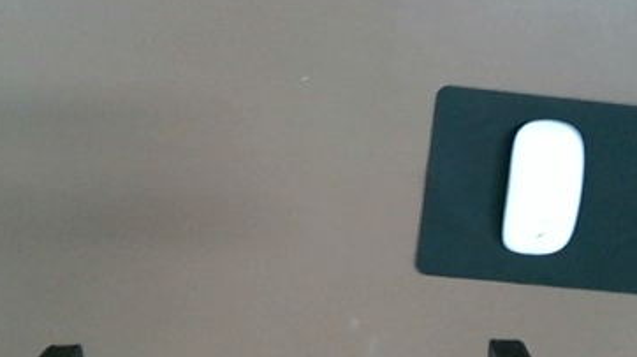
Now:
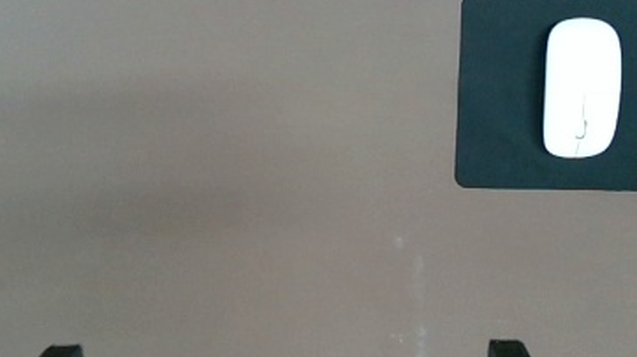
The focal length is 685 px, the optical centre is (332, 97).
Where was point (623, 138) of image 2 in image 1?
[579, 238]
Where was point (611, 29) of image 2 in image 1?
[575, 133]
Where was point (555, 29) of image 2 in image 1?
[522, 128]
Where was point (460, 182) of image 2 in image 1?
[420, 268]
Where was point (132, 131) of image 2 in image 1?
[97, 191]
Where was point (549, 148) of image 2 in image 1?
[509, 243]
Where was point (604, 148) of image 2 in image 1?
[560, 247]
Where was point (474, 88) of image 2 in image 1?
[441, 179]
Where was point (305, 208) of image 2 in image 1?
[264, 283]
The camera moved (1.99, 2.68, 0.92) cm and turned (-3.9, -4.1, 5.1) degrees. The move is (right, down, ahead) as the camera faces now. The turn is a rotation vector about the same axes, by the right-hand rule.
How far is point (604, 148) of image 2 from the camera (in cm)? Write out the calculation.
Match in image 1: (560, 247)
Lens distortion: small
Corrected for the turn = (560, 247) rotated by (3.9, 4.1, -5.1) degrees = (624, 179)
Parallax in y = 179 − 148 = 31 px
Pixels from centre = 179 − 97 = 82 px
Depth = (focal length × move down − pixels from centre × move ahead) / parallax = (685 × 2.68 − 82 × 0.92) / 31 = (1835.8 − 75.44) / 31 = 1760.36 / 31 = 56.8 cm
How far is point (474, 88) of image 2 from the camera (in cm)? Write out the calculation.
Match in image 1: (441, 179)
Lens distortion: small
Corrected for the turn = (441, 179) rotated by (3.9, 4.1, -5.1) degrees = (496, 121)
Parallax in y = 121 − 88 = 33 px
Pixels from centre = 121 − 97 = 24 px
Depth = (focal length × move down − pixels from centre × move ahead) / parallax = (685 × 2.68 − 24 × 0.92) / 33 = (1835.8 − 22.08) / 33 = 1813.72 / 33 = 55.0 cm
